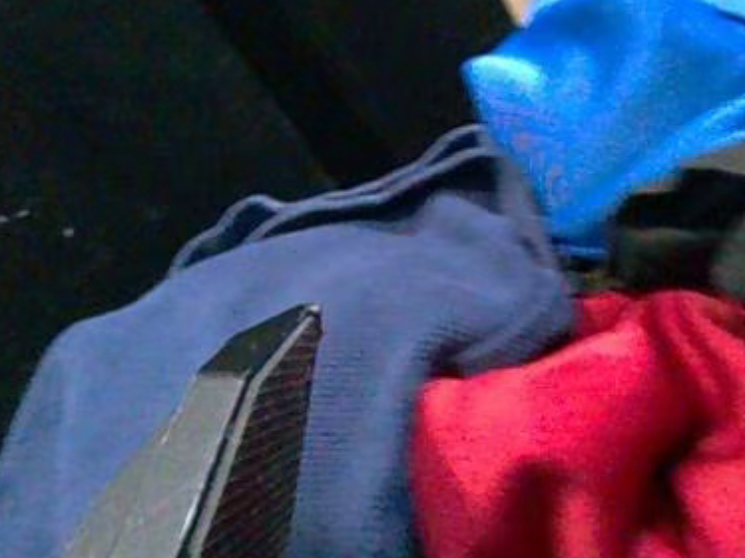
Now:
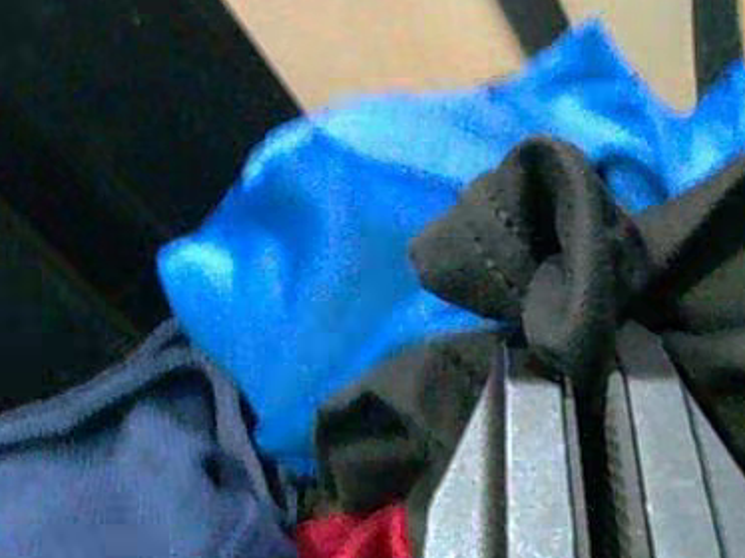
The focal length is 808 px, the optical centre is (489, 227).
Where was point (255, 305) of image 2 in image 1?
[561, 104]
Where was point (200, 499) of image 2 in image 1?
[513, 260]
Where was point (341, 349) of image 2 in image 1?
[645, 146]
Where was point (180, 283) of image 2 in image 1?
[487, 86]
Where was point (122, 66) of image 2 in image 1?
out of view
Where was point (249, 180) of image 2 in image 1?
out of view
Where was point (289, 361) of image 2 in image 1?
[593, 154]
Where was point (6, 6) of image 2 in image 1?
out of view
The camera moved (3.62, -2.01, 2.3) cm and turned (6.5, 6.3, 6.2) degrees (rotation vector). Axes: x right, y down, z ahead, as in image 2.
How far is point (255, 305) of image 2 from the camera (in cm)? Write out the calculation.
Match in image 1: (561, 104)
Lens distortion: small
Without the rotation = (561, 104) rotated by (-6.5, -6.3, -6.2) degrees = (463, 195)
Parallax in x = 463 - 255 = 208 px
Pixels from centre = 463 - 489 = -26 px
Depth = (focal length · move right - pixels from centre · move ahead) / parallax = (808 · 3.62 - (-26) · 2.3) / 208 = (2924.96 - (-59.8)) / 208 = 2984.76 / 208 = 14.3 cm
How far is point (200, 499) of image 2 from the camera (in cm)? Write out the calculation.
Match in image 1: (513, 260)
Lens distortion: small
Without the rotation = (513, 260) rotated by (-6.5, -6.3, -6.2) degrees = (432, 355)
Parallax in x = 432 - 200 = 232 px
Pixels from centre = 432 - 489 = -57 px
Depth = (focal length · move right - pixels from centre · move ahead) / parallax = (808 · 3.62 - (-57) · 2.3) / 232 = (2924.96 - (-131.1)) / 232 = 3056.06 / 232 = 13.2 cm
